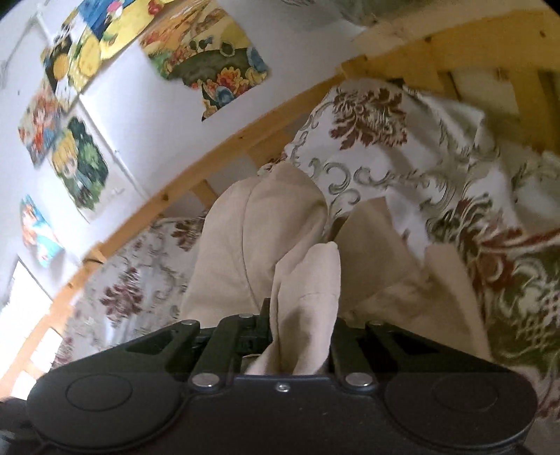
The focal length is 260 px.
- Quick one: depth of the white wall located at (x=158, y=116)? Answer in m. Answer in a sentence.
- From where the picture was taken, the white wall located at (x=158, y=116) is about 0.632 m away.
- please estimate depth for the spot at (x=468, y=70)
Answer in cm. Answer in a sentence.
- The spot at (x=468, y=70) has a depth from the camera of 21.5 cm.
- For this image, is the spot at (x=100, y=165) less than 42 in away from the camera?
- Yep
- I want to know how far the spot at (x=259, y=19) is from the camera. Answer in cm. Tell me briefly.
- The spot at (x=259, y=19) is at a depth of 50.7 cm.
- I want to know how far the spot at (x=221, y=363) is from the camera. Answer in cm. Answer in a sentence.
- The spot at (x=221, y=363) has a depth from the camera of 6.2 cm.
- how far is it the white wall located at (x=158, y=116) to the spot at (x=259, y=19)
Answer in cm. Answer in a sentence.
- Measured in 3D, the distance from the white wall located at (x=158, y=116) to the spot at (x=259, y=19) is 39.1 cm.
